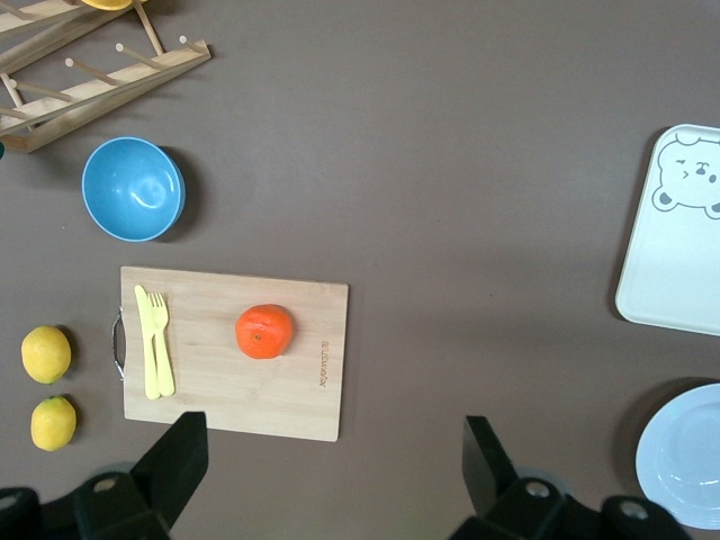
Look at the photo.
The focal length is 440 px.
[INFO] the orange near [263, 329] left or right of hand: left
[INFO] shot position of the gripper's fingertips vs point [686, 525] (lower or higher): higher
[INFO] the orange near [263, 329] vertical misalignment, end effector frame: 0.04 m down
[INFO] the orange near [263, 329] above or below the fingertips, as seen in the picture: above
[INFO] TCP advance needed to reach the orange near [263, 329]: 0.40 m
